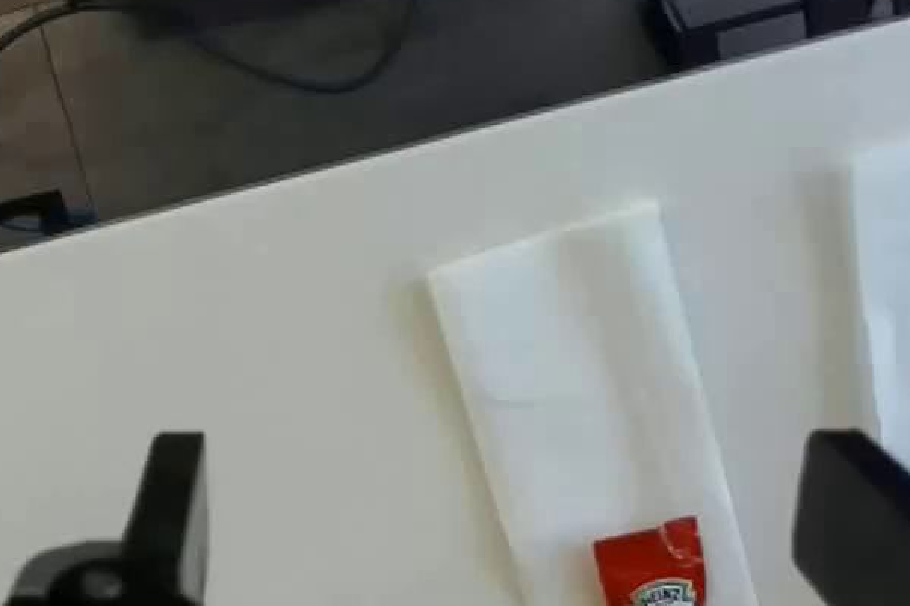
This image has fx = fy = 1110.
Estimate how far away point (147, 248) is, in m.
0.397
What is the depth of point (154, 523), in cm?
13.0
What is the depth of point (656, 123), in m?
0.378
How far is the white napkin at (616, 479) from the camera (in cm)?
39.4
